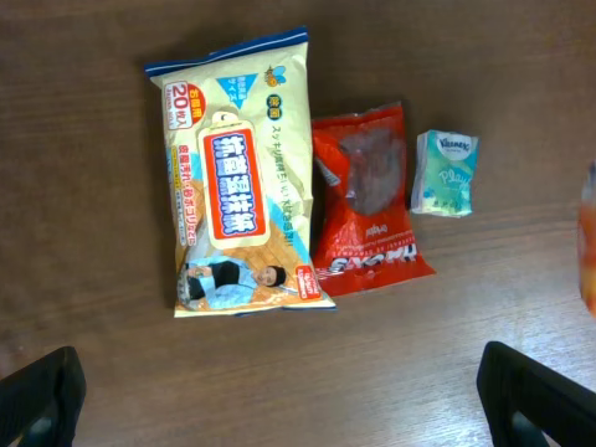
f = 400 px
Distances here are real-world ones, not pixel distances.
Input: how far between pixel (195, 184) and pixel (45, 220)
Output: 139 millimetres
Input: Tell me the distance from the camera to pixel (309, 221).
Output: 323 millimetres
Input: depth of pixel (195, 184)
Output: 320 millimetres
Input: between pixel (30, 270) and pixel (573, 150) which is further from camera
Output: Pixel (573, 150)
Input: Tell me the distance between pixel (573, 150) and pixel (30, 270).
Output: 532 millimetres
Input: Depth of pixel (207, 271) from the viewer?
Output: 323 millimetres
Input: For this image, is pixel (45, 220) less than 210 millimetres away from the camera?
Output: No
